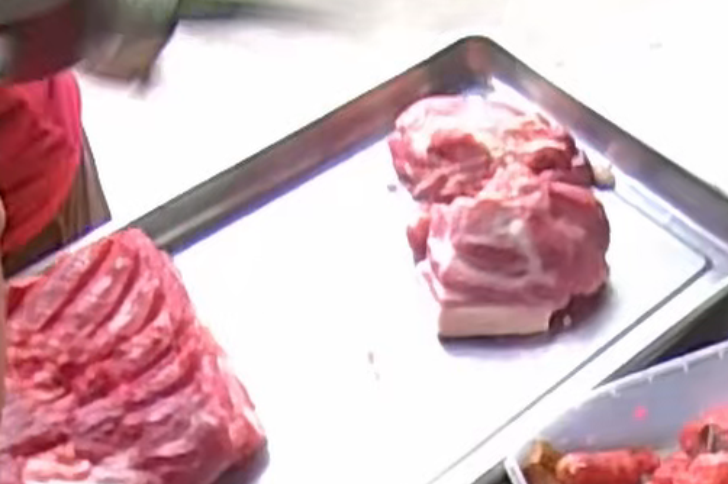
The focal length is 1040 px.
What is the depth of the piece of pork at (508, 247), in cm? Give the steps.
Endpoints: (408, 241), (610, 241)
Physical size ~ 16.0 cm
Apparent size = 610 - 408 = 202 px
Distance from the camera = focal length * physical size / apparent size = 1040 * 16.0 / 202 = 82.4 cm
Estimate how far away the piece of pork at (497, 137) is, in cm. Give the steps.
Endpoints: (390, 157), (572, 136)
Physical size ~ 16.0 cm
Apparent size = sqrt((572 - 390)**2 + (157 - 136)**2) = 183 px
Distance from the camera = focal length * physical size / apparent size = 1040 * 16.0 / 183 = 90.9 cm
